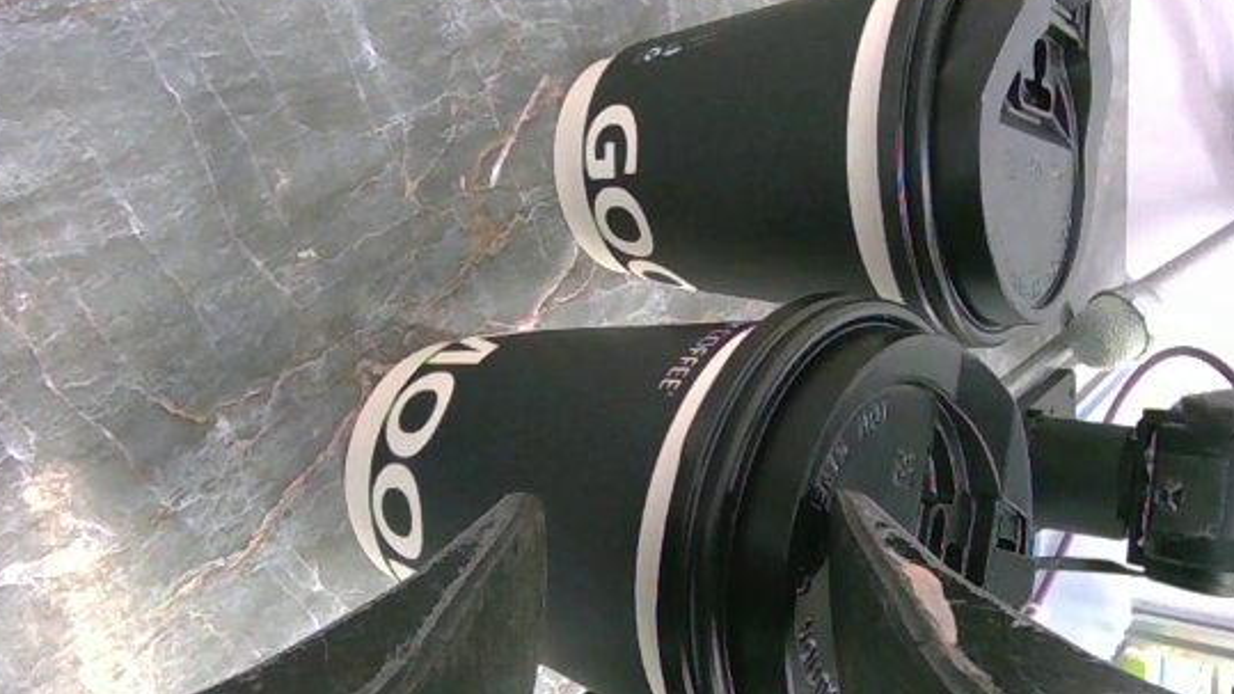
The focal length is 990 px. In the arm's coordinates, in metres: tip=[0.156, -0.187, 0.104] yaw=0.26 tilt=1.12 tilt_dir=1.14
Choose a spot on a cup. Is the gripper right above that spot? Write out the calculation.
Cup: pixel (683, 434)
Spot straight below the gripper: (682, 513)
Gap right in the image ≈ 0.001 m
Gap up in the image ≈ 0.012 m
Image right, in the arm's axes = (cos(yaw), sin(yaw)) = (cos(0.26), sin(0.26)) = (0.966, 0.257)
Image up, in the arm's axes = (-sin(yaw), cos(yaw)) = (-0.257, 0.966)
Move = gap right × image right + gap up × image up = 0.001 × (0.966, 0.257) + 0.012 × (-0.257, 0.966) = (-0.002, 0.012) m
Target = tip + move = (0.156, -0.187) + (-0.002, 0.012) = (0.154, -0.175) m
Distance to move = √((-0.002)² + 0.012²) = 0.012 m
Lined up (within 0.02 m)? 0.012 < 0.02, so yes
